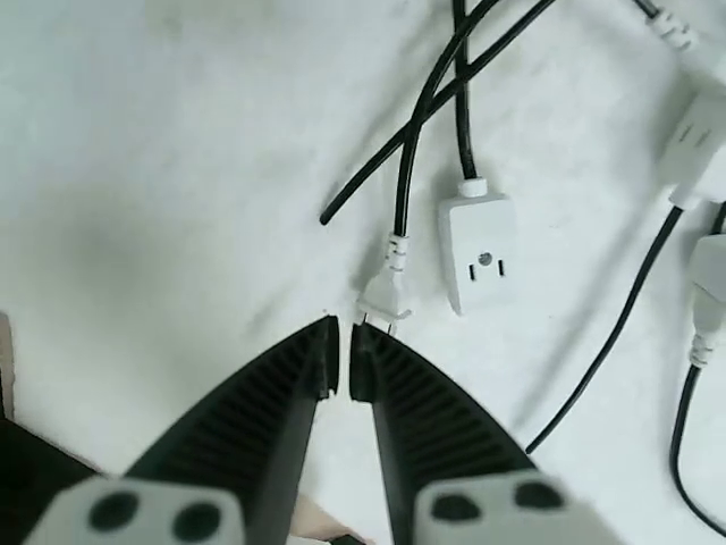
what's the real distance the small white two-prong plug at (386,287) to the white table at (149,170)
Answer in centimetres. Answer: About 11.3 centimetres.
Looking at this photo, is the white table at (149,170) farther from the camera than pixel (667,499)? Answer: Nope.
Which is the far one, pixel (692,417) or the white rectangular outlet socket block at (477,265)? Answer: Pixel (692,417).
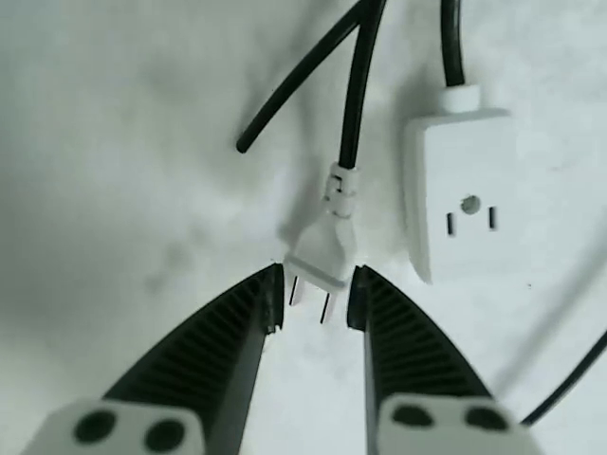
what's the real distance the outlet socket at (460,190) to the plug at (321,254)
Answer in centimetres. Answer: About 4.7 centimetres.
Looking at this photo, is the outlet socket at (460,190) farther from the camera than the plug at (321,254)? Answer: Nope.
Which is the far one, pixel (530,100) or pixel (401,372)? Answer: Pixel (530,100).
